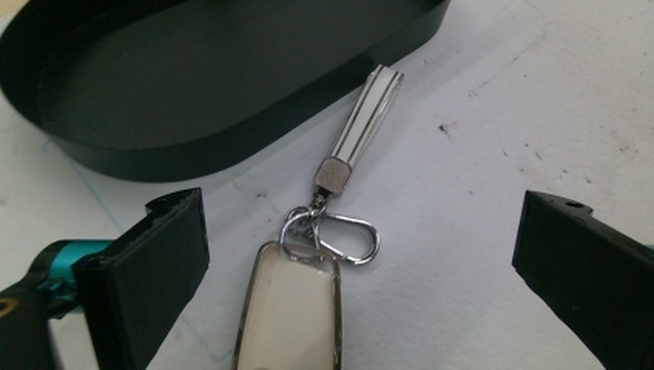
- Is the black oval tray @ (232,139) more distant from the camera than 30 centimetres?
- nope
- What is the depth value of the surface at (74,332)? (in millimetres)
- 122 millimetres
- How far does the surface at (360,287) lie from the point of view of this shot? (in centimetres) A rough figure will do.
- 15 centimetres
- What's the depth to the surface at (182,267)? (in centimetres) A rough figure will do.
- 8 centimetres
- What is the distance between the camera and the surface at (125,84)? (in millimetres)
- 196 millimetres
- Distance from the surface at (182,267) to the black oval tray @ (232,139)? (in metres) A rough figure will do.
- 0.09 metres
